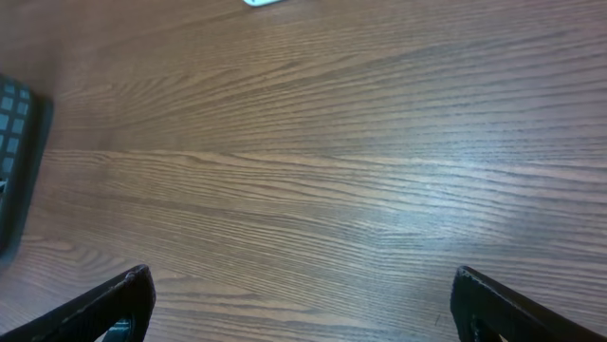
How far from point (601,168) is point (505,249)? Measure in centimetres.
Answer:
About 9.7 centimetres.
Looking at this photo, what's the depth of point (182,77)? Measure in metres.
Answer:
It's roughly 0.470 metres from the lens.
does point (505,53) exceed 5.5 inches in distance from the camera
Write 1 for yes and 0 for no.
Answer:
1
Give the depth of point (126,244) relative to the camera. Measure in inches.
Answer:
18.0 inches from the camera.
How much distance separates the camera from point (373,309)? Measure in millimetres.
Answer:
297 millimetres, roughly.
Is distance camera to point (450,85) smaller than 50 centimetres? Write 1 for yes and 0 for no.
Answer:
1
